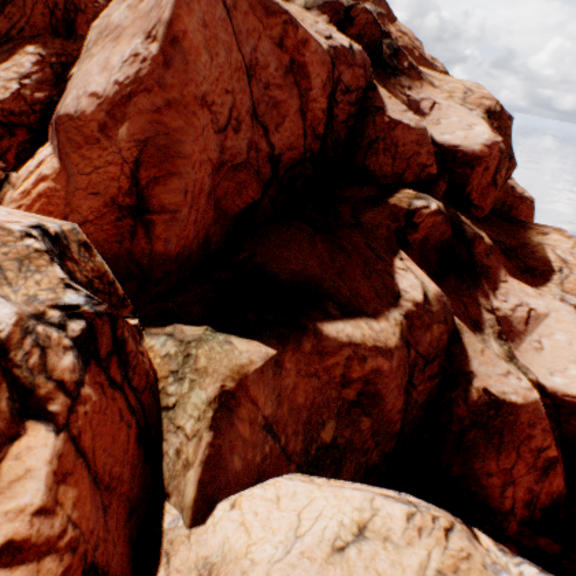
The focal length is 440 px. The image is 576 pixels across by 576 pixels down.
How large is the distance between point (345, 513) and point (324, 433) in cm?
636

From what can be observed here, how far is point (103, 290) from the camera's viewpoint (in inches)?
451

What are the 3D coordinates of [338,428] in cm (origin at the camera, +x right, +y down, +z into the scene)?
(172, 480, 1577)

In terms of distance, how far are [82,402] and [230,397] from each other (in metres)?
3.77

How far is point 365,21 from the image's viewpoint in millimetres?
28669

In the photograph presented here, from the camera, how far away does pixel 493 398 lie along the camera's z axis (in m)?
19.8

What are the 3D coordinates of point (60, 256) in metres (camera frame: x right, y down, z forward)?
(-5.40, -0.77, 10.13)

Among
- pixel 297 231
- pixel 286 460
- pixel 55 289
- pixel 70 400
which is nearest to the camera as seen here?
pixel 70 400

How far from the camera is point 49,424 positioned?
6.90 metres

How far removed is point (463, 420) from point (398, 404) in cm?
388

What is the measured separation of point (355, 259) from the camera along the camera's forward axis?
65.1 ft

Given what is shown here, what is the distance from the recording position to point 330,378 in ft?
49.6

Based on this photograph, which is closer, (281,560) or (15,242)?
(281,560)

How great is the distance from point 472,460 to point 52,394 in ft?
60.5

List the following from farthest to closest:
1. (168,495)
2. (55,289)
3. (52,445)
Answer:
(168,495)
(55,289)
(52,445)

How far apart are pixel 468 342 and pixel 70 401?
719 inches

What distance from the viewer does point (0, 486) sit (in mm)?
6051

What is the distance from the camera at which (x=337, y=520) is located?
8.60 meters

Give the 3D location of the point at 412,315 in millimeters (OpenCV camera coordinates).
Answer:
(5329, 1099, 19319)

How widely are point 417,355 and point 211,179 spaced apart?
11.4m

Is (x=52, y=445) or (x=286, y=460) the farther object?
(x=286, y=460)

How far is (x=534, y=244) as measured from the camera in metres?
30.1

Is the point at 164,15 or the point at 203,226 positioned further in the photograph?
the point at 203,226
